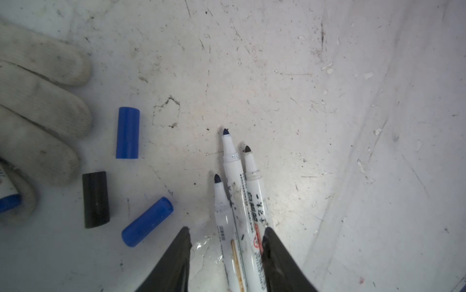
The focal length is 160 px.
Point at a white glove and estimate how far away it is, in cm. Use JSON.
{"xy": [34, 100], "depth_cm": 11.5}
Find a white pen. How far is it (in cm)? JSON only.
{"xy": [250, 241], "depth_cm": 12.0}
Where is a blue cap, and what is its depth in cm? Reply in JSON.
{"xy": [128, 114], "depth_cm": 11.5}
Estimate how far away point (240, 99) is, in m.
0.133
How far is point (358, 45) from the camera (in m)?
0.145
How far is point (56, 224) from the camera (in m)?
0.118
